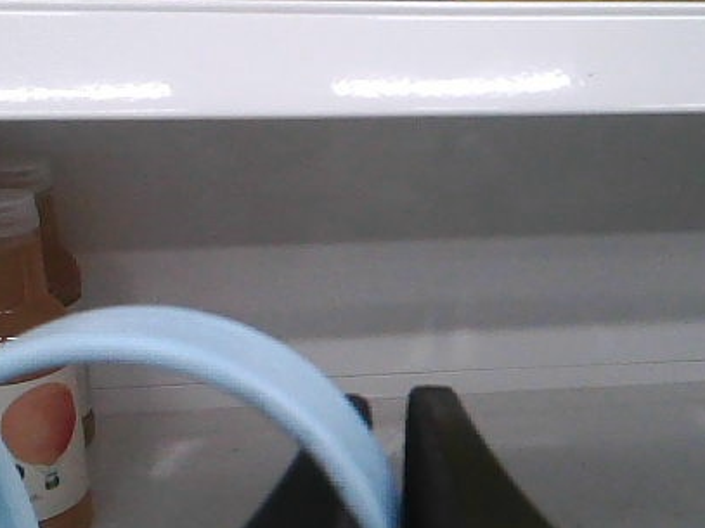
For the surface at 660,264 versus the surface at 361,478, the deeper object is the surface at 660,264.
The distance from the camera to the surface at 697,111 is 0.254 m.
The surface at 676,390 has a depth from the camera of 0.661 m.
